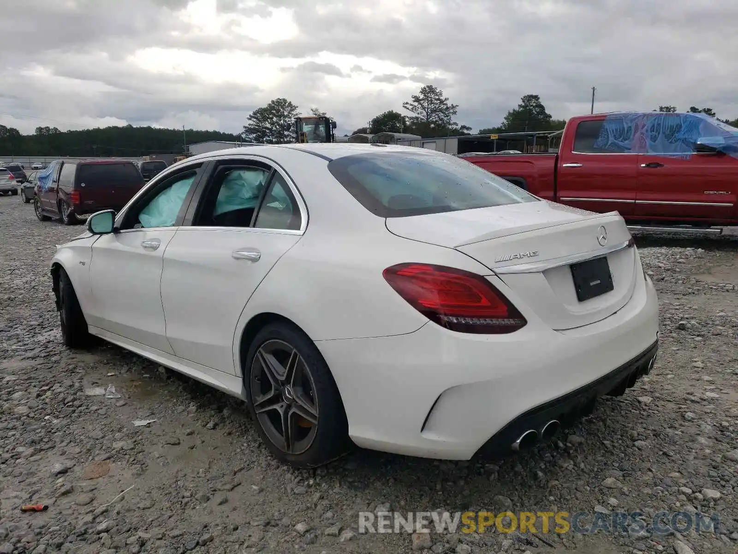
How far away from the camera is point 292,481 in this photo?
2873mm

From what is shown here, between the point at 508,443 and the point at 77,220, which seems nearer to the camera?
the point at 508,443

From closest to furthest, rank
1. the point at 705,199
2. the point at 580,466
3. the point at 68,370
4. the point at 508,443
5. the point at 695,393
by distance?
1. the point at 508,443
2. the point at 580,466
3. the point at 695,393
4. the point at 68,370
5. the point at 705,199

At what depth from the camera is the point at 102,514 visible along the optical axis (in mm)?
2666

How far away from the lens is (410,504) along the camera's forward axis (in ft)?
8.74

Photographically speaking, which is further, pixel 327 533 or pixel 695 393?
pixel 695 393

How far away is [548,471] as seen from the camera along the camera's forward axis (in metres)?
2.86

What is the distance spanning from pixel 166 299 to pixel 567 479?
237 centimetres

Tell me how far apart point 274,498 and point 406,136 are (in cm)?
3592

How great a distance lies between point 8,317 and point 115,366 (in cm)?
240

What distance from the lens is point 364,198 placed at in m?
2.80

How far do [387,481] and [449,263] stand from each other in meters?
1.15

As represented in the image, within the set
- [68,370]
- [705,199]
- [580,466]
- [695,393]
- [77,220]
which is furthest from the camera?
[77,220]

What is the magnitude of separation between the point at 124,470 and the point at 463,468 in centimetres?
168

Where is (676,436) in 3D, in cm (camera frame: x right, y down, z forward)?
(158, 82, 312)

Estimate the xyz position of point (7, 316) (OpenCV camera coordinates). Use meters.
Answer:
(-3.68, 0.41, 6.18)

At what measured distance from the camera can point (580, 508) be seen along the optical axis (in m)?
2.57

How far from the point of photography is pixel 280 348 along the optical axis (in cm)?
280

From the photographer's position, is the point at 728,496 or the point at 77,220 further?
the point at 77,220

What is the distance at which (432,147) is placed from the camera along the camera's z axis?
27.2 meters

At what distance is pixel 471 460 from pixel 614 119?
7722 millimetres

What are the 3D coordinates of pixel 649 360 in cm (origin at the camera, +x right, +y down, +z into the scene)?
(133, 40, 288)

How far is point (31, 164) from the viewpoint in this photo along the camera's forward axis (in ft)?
217
